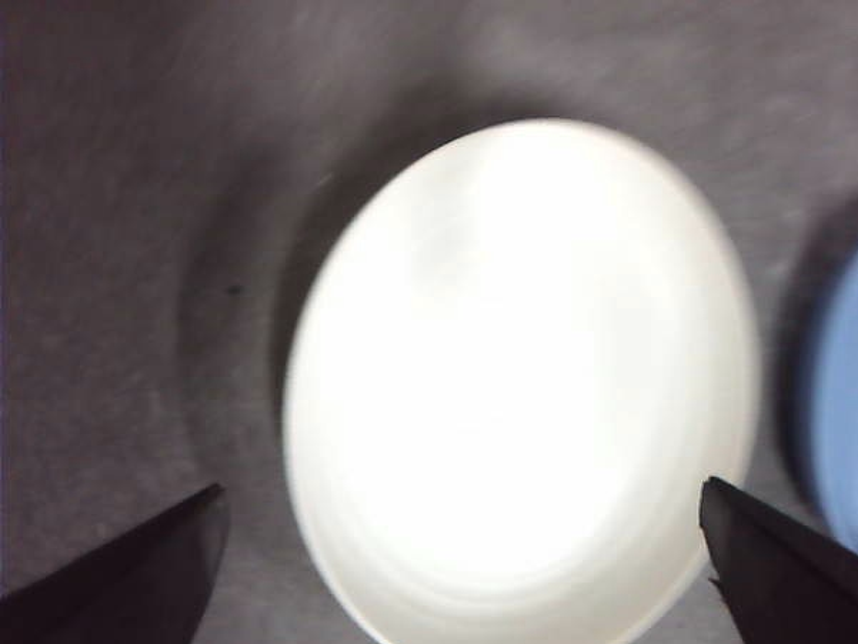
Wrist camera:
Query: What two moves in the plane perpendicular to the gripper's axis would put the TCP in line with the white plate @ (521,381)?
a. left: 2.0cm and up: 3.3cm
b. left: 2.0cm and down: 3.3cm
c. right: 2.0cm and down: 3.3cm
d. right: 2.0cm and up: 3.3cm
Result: c.
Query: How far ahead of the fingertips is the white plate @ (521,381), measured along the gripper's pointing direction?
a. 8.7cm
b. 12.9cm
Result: b.
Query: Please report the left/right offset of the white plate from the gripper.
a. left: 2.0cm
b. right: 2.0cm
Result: b.
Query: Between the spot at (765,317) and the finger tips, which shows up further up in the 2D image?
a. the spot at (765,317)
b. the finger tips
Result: a.
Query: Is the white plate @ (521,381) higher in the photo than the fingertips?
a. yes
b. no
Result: a.
